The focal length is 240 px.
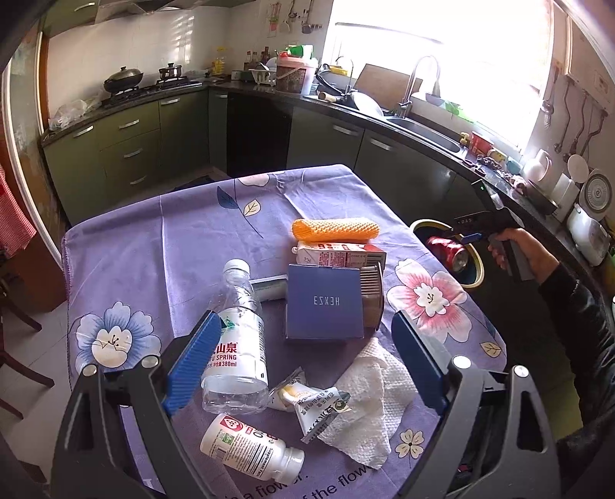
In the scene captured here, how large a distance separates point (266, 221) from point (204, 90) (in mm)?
1587

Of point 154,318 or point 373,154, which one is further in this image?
point 373,154

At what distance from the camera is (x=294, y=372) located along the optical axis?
216 mm

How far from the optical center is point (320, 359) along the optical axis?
245 millimetres

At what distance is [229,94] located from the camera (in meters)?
1.223

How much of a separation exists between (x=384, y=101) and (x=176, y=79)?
1532 mm

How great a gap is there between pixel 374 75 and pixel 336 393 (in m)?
1.568

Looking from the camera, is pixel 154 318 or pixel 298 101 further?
pixel 298 101

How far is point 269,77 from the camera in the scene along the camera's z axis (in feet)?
4.010

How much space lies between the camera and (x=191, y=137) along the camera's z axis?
148.3 centimetres

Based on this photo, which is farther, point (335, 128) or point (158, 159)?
point (158, 159)

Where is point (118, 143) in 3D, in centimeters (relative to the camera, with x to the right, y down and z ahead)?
(-121.7, -70.5, 105.4)

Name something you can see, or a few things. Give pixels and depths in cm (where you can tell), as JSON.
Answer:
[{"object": "can", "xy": [447, 251]}, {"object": "orange foam net", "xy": [334, 230]}, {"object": "wooden chair", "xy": [25, 371]}, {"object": "paper towel", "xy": [374, 399], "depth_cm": 19.4}, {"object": "clear water bottle", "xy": [236, 345]}, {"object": "sink", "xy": [423, 128], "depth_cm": 100.0}]

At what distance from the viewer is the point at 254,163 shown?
141.8 cm

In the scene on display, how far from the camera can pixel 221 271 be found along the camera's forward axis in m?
0.309

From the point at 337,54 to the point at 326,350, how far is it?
71.20 inches

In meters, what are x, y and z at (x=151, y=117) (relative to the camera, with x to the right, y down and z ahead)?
(-1.030, -0.900, 1.137)

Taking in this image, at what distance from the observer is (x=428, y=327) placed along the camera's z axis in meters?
0.290
